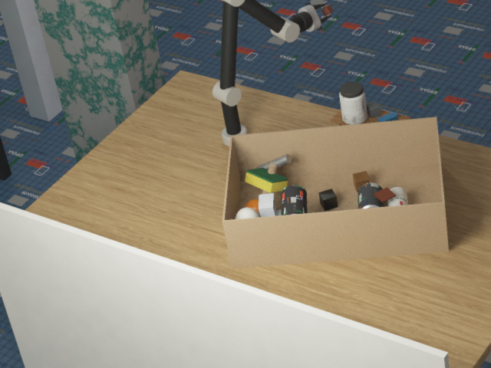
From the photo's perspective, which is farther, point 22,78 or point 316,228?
point 22,78

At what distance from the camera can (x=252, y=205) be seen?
4.200 metres

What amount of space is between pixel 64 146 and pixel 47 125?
19.0 centimetres

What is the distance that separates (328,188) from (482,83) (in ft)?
6.378

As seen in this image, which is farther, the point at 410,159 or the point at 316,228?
the point at 410,159

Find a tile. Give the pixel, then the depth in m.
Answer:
(384, 195), 4.127 m

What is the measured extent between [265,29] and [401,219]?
2825 millimetres

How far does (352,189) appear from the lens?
4.292 meters

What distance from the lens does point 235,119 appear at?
4.514 metres

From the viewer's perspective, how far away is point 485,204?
4155mm

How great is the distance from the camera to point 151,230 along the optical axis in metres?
4.284

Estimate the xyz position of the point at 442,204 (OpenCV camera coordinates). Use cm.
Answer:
(52.4, 5.4, 391.8)

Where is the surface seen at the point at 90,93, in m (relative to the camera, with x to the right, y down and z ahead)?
(-0.559, -0.327, 5.293)

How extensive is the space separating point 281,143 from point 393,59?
2.100 meters

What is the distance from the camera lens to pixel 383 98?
607.8 centimetres

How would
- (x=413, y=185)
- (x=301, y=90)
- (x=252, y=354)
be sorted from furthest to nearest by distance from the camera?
(x=301, y=90) > (x=413, y=185) > (x=252, y=354)

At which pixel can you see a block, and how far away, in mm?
(374, 110), 4376 mm

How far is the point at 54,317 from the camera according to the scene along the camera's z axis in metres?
4.375

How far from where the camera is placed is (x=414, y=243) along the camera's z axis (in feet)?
13.140
